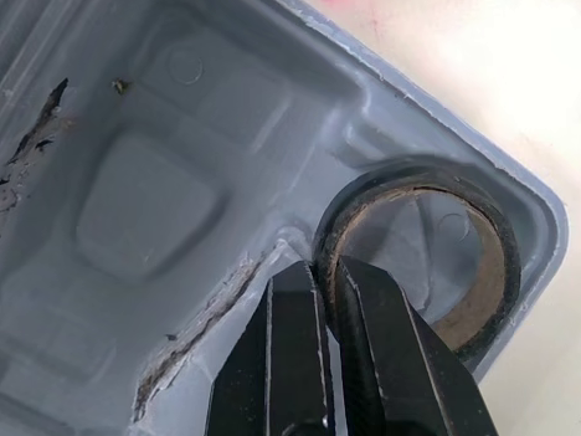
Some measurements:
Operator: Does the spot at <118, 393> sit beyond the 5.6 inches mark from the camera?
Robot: nope
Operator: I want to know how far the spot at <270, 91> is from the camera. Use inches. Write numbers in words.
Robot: four inches
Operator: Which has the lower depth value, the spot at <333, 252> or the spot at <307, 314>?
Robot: the spot at <307, 314>
